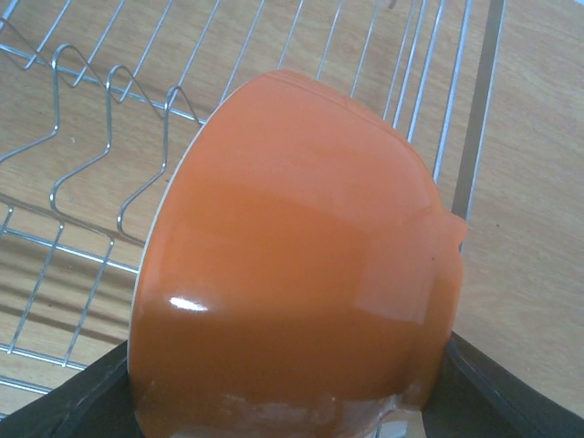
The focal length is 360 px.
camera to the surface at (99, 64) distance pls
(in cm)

26.6 cm

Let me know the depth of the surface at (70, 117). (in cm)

25.5 cm

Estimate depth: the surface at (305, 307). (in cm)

6.6 cm

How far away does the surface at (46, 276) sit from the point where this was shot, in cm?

23.3 cm

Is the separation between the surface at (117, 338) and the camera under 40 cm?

Yes

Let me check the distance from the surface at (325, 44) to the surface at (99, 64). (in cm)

18.3 cm

